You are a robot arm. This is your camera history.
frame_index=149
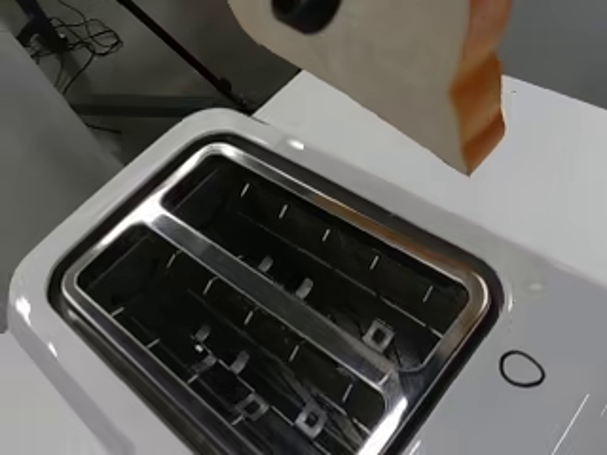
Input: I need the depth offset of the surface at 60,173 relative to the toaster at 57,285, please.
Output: about 94.7 centimeters
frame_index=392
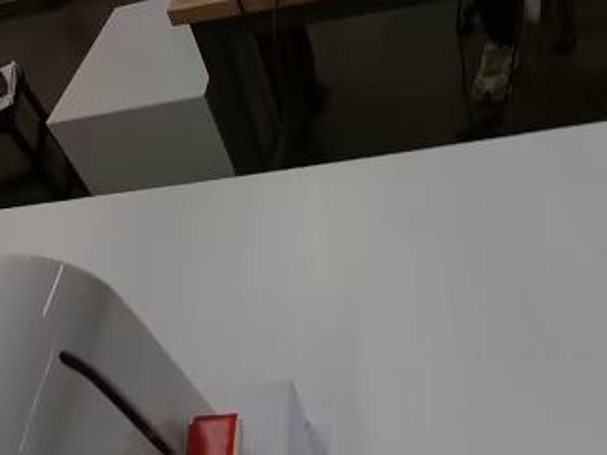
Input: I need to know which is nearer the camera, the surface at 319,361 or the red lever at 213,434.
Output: the red lever at 213,434
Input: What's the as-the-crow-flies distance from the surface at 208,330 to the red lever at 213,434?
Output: about 21.3 centimeters
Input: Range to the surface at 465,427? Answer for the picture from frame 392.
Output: about 35.8 centimeters
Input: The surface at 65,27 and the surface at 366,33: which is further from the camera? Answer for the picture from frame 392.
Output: the surface at 65,27
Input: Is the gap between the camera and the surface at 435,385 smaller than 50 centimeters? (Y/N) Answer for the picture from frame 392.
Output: Y
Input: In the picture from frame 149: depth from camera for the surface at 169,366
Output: about 22.2 centimeters
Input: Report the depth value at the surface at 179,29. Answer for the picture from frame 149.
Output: about 224.8 centimeters
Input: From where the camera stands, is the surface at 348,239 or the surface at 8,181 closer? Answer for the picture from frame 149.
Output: the surface at 348,239
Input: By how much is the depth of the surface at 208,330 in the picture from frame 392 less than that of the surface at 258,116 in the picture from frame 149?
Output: 18.5 centimeters
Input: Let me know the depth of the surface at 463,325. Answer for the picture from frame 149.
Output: about 18.8 centimeters
